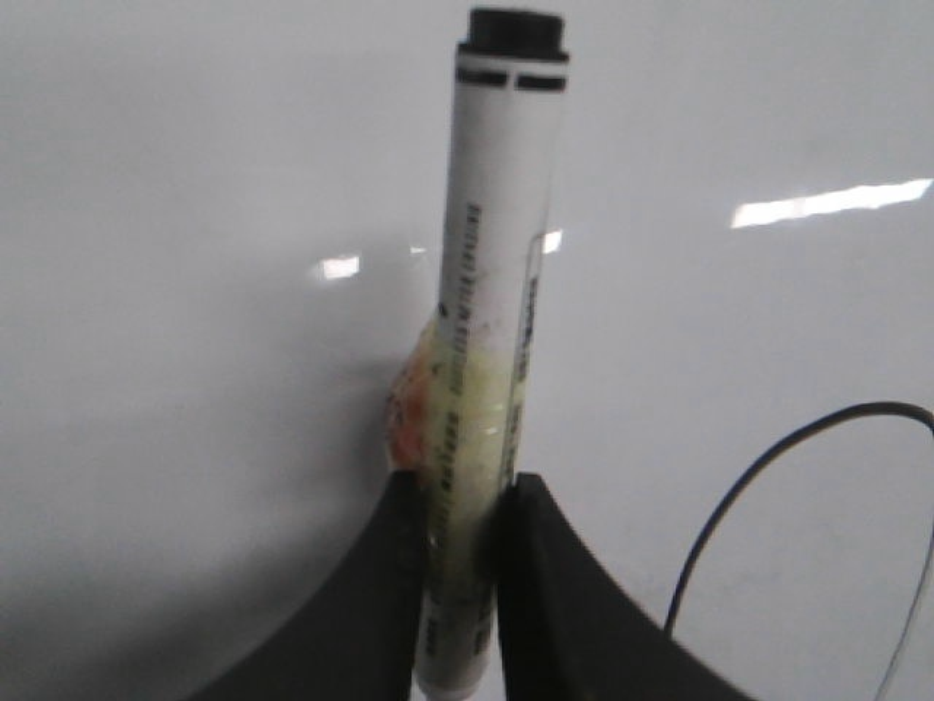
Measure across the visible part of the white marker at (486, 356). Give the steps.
Real size ≈ 1.4 cm
Edge pixels: (431, 350), (526, 361)
Size in pixels = √((526 − 431)² + (361 − 350)²) = 96 px
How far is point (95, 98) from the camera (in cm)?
13.1
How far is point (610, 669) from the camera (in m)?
0.066
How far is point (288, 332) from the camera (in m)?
0.148
